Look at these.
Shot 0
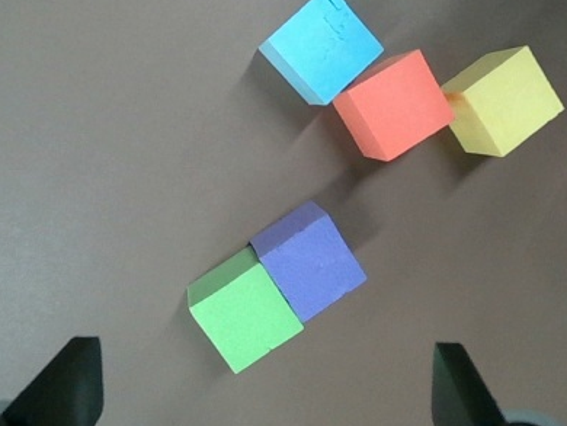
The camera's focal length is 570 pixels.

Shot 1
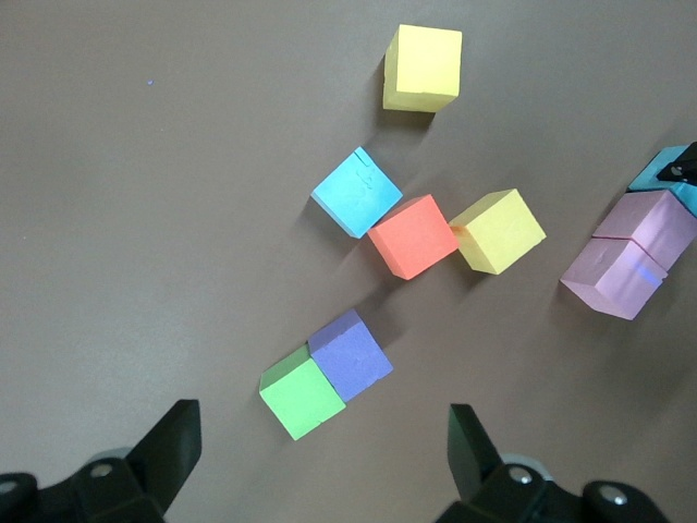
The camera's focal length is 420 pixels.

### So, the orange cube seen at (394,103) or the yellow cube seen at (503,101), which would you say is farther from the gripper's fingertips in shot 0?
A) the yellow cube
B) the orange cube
A) the yellow cube

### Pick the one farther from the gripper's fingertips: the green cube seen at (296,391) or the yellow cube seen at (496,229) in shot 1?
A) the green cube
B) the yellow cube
B) the yellow cube

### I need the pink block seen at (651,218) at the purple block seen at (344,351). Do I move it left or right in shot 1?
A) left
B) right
A) left

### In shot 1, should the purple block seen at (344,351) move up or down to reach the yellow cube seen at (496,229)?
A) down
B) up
B) up

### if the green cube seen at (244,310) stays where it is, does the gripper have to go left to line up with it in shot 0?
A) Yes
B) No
A) Yes

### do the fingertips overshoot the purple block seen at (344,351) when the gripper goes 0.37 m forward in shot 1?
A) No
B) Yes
B) Yes

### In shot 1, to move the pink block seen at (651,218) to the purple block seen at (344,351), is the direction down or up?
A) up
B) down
B) down

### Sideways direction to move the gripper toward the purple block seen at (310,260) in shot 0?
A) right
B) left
A) right

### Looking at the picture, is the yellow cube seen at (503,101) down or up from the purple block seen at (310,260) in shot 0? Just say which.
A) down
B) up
B) up

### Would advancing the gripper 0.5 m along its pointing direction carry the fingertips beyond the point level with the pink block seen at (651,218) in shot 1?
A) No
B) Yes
B) Yes

